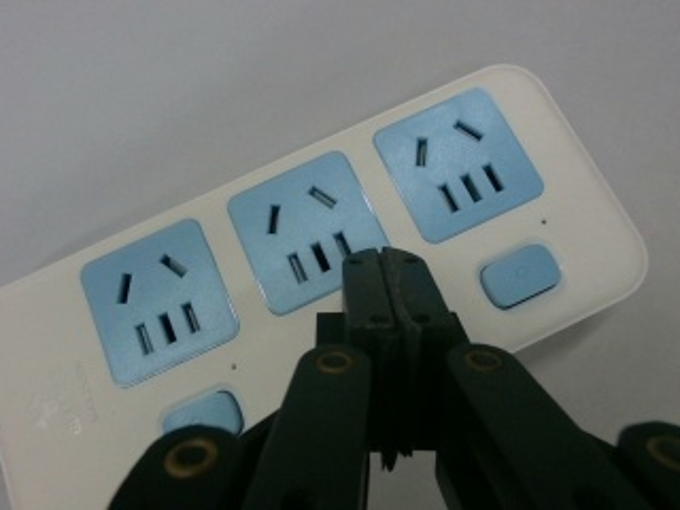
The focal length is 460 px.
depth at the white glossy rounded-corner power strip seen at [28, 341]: 12 cm
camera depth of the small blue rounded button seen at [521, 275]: 11 cm
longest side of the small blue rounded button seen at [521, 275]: 2 cm
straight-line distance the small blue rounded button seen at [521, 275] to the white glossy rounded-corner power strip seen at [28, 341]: 13 cm
